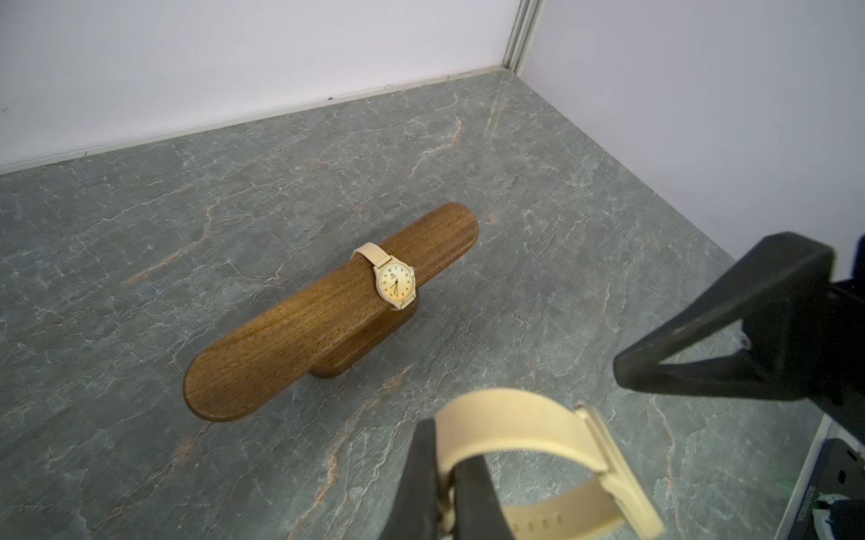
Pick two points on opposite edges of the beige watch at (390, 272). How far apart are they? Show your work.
Real size ≈ 5.7 cm
Edge pixels: (370, 242), (410, 302)
Apparent size = √((410 − 370)² + (302 − 242)²) = 72 px
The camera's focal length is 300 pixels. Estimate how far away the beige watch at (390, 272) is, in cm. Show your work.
Depth = focal length × real size ÷ apparent size = 300 × 5.7 ÷ 72 = 23.8 cm
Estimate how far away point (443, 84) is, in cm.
58.6
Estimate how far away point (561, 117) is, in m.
0.599
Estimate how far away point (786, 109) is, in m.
0.403
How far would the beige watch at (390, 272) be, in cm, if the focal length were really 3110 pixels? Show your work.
Depth = focal length × real size ÷ apparent size = 3110 × 5.7 ÷ 72 = 246.2 cm
